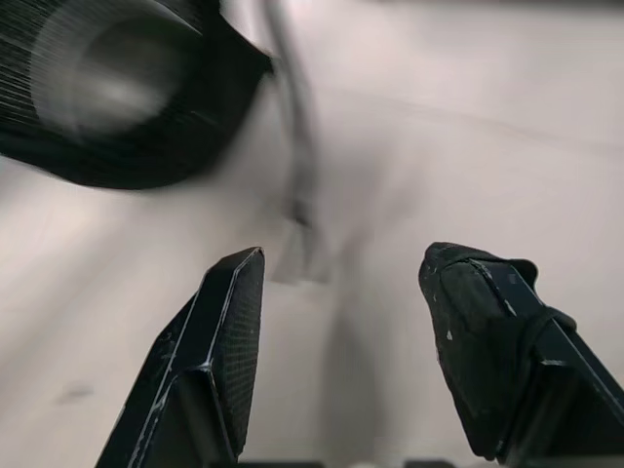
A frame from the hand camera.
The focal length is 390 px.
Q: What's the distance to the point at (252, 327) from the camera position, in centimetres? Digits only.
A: 8.4
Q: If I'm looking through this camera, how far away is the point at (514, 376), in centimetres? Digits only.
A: 6.2
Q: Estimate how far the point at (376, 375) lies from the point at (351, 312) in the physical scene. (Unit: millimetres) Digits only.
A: 28
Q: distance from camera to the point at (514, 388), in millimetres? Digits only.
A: 62
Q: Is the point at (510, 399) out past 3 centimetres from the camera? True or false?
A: True
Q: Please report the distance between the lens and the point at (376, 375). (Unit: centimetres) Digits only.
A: 12.8
